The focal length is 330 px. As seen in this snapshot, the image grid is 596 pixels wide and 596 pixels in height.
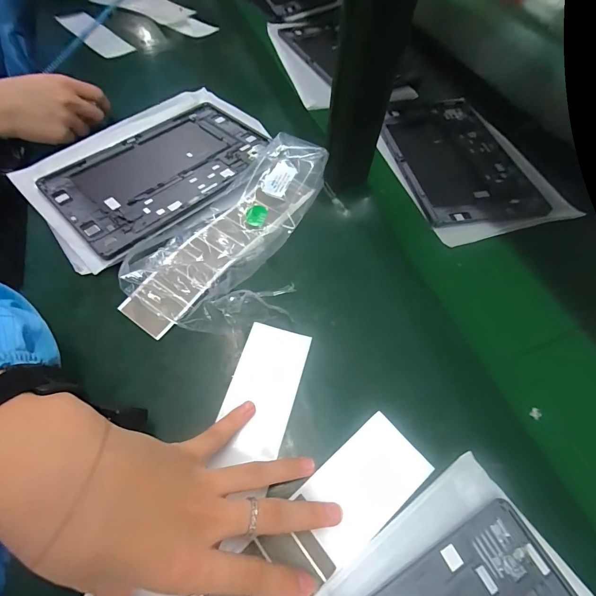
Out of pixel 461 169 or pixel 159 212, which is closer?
pixel 159 212

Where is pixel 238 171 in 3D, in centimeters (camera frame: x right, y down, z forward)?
(-7.0, -14.8, 39.3)

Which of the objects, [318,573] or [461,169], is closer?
[318,573]

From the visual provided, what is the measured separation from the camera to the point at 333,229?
36.8 cm

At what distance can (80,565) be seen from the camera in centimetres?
16.8

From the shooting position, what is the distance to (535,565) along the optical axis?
22.5 cm

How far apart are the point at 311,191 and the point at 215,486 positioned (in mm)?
305

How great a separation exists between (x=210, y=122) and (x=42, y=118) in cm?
20.0

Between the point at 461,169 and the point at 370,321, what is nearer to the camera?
the point at 370,321

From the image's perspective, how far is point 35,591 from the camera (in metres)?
0.251

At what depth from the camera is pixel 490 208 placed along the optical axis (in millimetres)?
410

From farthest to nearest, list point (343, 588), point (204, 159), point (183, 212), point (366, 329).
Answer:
point (204, 159)
point (183, 212)
point (366, 329)
point (343, 588)

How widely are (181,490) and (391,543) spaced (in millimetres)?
149

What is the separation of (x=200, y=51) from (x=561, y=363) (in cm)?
74.0

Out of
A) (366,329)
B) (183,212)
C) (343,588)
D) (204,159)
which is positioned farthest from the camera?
(204,159)

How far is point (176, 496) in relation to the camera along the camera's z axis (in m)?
0.193

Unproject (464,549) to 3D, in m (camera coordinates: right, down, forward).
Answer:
(0.115, 0.173, 0.230)

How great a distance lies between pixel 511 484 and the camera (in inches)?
9.70

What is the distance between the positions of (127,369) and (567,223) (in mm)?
506

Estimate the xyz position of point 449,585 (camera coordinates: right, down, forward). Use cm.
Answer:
(10.0, 19.0, 22.1)

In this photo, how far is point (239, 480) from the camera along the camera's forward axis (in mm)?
218

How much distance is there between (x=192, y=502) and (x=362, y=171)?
35.2cm

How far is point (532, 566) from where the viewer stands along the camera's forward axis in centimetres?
22.5
